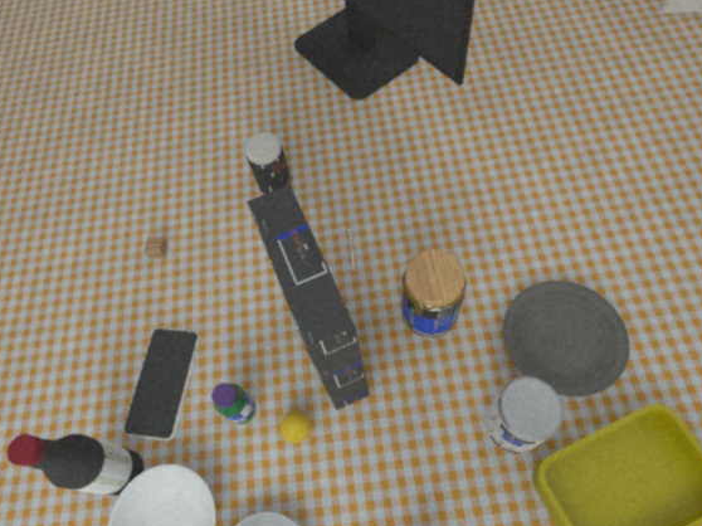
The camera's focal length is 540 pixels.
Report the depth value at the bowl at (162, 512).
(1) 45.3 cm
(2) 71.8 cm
(2) 71.8 cm
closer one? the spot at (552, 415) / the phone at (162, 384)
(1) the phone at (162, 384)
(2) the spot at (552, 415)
(2) the spot at (552, 415)
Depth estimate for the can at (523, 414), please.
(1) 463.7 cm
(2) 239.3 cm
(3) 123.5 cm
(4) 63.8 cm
(4) 63.8 cm
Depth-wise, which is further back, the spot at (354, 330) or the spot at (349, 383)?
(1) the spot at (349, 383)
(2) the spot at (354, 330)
(1) the spot at (349, 383)
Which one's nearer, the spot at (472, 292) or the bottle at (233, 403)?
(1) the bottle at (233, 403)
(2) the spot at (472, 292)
(1) the bottle at (233, 403)
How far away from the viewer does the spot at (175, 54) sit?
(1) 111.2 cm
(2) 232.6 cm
(1) 111.2 cm
